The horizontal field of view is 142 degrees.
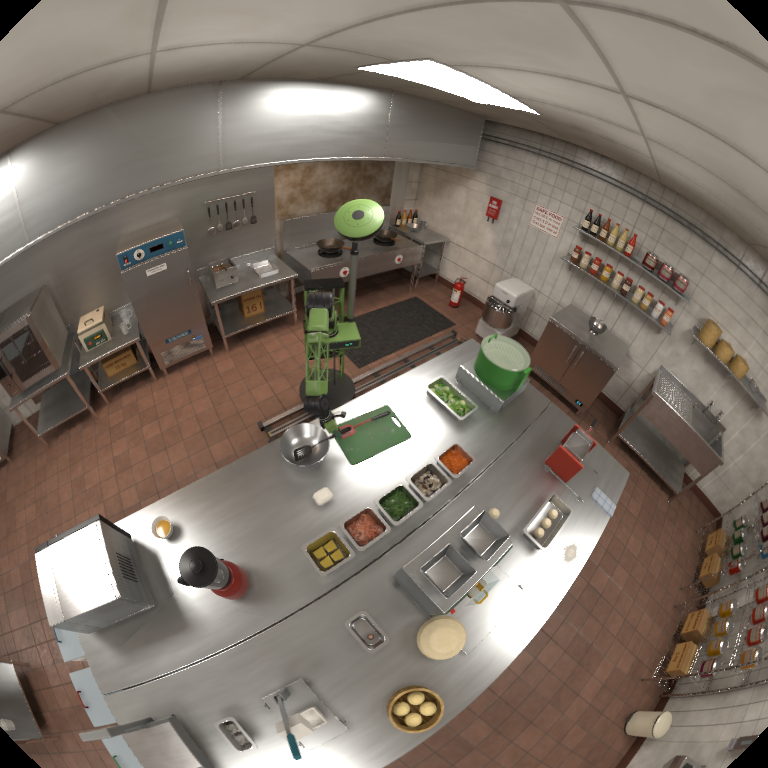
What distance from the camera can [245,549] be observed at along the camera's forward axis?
1145 millimetres

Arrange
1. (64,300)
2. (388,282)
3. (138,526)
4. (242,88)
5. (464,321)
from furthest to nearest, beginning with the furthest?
(388,282), (464,321), (64,300), (242,88), (138,526)

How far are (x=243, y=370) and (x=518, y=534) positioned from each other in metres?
2.903

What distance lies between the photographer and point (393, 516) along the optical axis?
50.74 inches

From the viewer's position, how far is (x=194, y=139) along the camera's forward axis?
1.329 metres

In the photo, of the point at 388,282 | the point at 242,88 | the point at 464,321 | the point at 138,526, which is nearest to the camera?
the point at 138,526

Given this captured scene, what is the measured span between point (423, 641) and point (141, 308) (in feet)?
10.476

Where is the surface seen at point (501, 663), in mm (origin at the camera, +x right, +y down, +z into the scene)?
(504, 1200, 878)

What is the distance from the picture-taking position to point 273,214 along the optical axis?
3145 mm

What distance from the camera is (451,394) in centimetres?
188.9

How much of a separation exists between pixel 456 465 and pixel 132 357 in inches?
130.51

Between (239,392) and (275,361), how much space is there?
1.787ft

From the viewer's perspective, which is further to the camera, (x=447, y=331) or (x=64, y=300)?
(x=447, y=331)

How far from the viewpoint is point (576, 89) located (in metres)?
0.675

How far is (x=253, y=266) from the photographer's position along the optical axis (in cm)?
317.1

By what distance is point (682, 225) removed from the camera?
5.723ft

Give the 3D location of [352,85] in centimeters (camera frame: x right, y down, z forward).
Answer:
(-25.3, -239.4, 165.8)

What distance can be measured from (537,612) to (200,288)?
419.3 cm

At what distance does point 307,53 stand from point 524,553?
2.647 m

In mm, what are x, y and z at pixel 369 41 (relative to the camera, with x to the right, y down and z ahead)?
(-57, -1357, 683)

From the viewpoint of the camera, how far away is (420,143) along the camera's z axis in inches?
96.15

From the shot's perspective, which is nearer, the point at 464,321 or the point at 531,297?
the point at 531,297

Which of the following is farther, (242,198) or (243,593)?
(242,198)
